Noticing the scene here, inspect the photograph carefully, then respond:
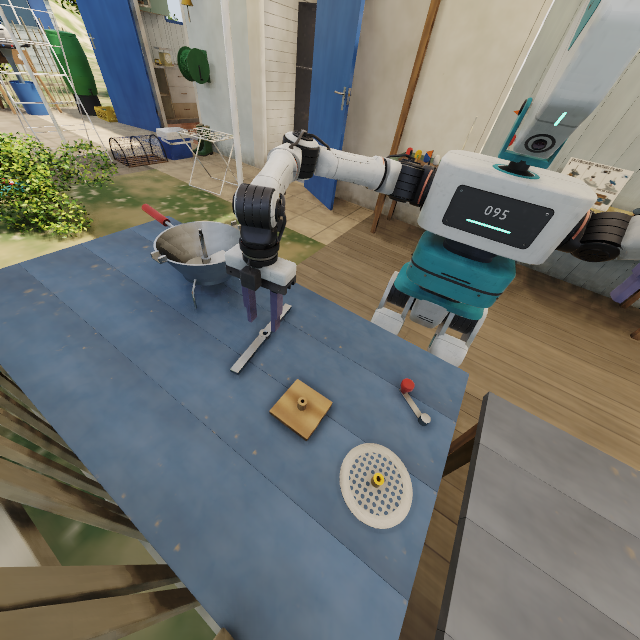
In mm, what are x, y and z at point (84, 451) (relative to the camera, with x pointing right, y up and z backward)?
(-384, -214, -419)

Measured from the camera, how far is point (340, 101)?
2.500m

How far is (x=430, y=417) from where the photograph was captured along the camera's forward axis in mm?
535

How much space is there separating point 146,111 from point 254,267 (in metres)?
6.068

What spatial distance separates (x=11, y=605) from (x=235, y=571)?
24.5 centimetres

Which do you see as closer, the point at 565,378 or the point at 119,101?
the point at 565,378

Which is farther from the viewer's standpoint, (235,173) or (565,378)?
(235,173)

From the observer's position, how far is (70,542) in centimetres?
90.8

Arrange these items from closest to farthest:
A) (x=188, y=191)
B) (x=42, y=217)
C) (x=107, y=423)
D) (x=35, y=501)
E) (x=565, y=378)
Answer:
1. (x=35, y=501)
2. (x=107, y=423)
3. (x=565, y=378)
4. (x=42, y=217)
5. (x=188, y=191)

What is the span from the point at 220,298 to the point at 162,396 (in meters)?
0.296

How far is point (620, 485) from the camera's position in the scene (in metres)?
0.544

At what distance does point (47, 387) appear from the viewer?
483mm

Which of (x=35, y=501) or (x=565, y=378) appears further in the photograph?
(x=565, y=378)

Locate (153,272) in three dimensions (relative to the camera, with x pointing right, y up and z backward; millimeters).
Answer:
(-485, 138, -750)

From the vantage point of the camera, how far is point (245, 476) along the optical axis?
0.422 m

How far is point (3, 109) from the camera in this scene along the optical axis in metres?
4.534

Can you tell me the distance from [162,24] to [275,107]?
11.458ft

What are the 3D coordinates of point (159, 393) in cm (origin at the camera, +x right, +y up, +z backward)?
(-31.3, -14.3, -50.1)

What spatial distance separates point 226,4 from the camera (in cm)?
110.8

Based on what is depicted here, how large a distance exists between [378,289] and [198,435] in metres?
1.906

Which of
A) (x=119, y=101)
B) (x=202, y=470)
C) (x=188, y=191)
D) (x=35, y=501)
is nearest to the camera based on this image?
(x=35, y=501)

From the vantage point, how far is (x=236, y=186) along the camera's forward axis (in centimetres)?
336.2

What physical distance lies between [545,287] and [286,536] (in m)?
3.175
